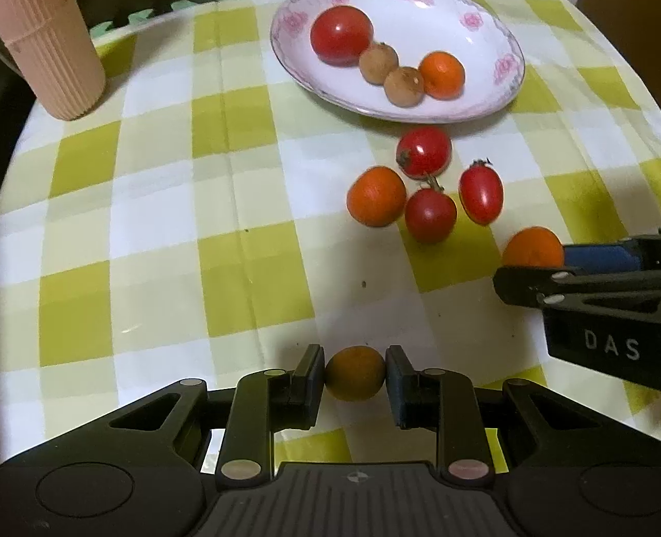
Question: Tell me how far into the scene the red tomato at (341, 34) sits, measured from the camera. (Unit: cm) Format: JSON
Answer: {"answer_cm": 21.9}

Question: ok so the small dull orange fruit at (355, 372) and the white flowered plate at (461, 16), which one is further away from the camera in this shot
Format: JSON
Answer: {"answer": "white flowered plate"}

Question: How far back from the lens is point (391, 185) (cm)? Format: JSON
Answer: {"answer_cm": 19.3}

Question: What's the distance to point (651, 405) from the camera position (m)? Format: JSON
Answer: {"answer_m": 0.169}

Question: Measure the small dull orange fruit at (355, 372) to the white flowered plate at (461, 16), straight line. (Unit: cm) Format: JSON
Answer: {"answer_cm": 29.2}

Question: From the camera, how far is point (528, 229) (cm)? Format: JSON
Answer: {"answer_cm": 17.3}

